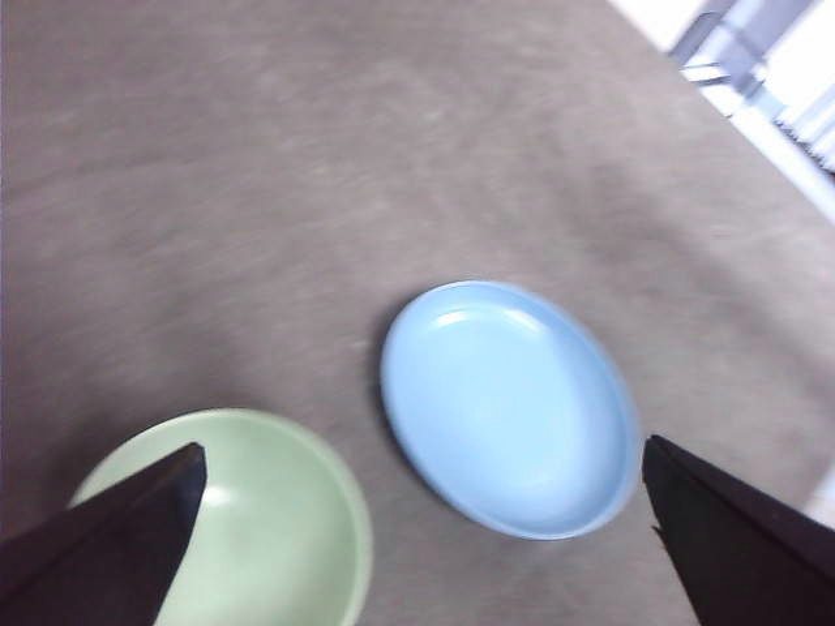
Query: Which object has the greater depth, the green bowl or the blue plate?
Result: The blue plate.
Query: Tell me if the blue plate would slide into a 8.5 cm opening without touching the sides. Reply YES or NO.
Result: NO.
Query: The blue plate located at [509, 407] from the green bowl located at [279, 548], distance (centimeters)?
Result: 19.2 cm.
